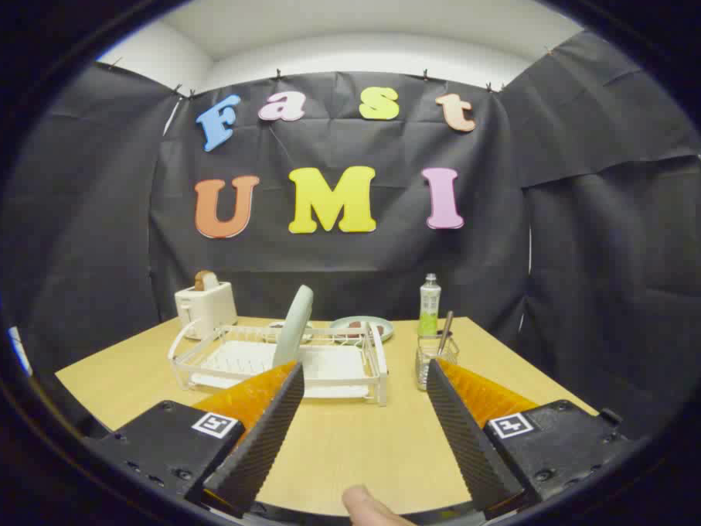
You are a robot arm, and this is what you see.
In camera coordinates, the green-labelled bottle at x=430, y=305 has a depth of 67.6 cm.
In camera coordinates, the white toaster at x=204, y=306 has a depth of 61.4 cm.
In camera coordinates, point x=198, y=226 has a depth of 92.3 cm.
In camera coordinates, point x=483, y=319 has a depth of 94.5 cm.
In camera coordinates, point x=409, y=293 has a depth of 96.5 cm.
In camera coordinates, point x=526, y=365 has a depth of 42.1 cm.
